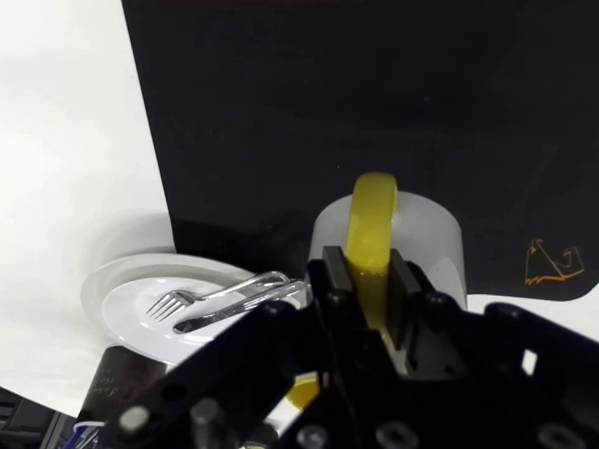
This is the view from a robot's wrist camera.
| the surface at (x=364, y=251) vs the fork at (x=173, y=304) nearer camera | surface at (x=364, y=251) |
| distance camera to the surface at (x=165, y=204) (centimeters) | 35.7 |
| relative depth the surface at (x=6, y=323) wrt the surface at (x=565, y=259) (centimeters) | 16.3 |
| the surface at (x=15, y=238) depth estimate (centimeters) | 40.4 |
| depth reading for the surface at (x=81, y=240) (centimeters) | 39.9 |
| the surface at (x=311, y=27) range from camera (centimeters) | 24.8 |
